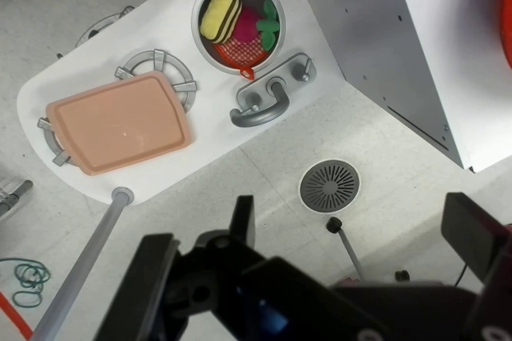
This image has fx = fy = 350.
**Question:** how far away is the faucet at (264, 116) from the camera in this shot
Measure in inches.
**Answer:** Approximately 20.4in.

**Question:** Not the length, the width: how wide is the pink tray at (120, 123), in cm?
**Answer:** Approximately 14.9cm.

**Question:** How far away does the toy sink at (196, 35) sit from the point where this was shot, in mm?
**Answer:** Approximately 603mm.

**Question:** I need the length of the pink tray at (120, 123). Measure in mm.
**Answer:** Approximately 232mm.

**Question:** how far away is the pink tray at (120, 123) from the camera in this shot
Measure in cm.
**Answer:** Approximately 63.0cm.

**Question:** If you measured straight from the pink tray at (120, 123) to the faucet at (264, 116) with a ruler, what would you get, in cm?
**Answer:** Approximately 29.1cm.

